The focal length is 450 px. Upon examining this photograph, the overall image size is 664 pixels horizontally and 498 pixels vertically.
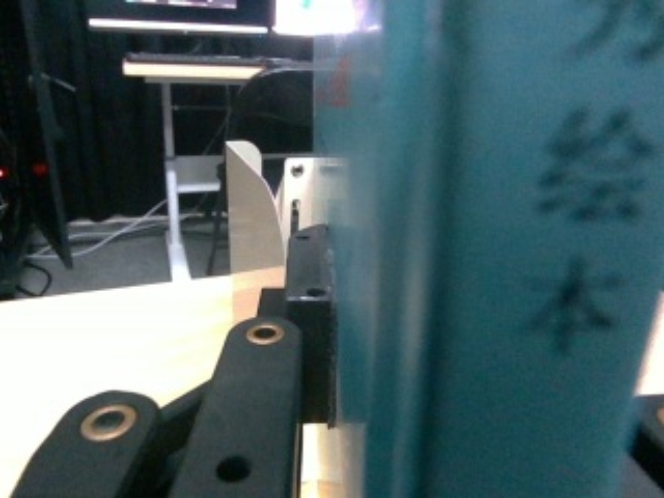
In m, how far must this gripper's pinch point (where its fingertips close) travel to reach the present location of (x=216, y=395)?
0.055

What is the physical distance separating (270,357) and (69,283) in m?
1.723

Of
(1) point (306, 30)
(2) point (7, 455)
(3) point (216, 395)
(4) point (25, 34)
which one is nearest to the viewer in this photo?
(3) point (216, 395)

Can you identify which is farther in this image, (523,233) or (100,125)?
(100,125)

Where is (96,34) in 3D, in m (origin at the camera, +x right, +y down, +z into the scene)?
(-0.906, -0.825, 1.671)

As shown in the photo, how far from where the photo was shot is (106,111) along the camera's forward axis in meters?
1.787

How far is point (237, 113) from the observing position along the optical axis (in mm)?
1150

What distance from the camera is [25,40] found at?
45.04 inches

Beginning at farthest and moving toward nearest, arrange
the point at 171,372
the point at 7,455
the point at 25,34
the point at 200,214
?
the point at 200,214 > the point at 25,34 > the point at 171,372 > the point at 7,455

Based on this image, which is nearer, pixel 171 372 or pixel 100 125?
pixel 171 372

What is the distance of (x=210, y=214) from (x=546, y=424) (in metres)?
2.170

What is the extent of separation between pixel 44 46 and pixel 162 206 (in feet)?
2.453

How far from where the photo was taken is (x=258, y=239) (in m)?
0.246

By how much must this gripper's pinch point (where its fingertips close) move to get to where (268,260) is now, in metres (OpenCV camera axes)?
(-0.036, -0.002, 0.119)

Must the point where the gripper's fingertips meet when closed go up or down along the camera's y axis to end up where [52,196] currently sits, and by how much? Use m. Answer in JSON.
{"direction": "up", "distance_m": 0.170}

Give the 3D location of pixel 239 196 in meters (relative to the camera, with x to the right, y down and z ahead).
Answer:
(-0.058, -0.033, 0.279)

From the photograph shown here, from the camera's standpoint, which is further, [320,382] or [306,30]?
[306,30]

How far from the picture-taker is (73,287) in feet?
4.942

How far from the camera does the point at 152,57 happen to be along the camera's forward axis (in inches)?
53.20

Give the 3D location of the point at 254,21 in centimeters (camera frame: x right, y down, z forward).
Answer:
(-28.7, -83.3, 163.2)

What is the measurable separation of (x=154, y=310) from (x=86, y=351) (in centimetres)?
7.4

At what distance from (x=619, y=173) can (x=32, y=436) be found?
1.120 feet

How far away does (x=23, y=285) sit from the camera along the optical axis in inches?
58.83

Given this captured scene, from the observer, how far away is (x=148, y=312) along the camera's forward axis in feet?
1.337

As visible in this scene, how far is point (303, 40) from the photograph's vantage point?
1748mm

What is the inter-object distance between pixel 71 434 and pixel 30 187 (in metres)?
1.874

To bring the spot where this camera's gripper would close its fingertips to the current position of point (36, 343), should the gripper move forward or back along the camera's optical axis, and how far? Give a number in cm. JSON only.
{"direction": "forward", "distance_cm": 23.9}
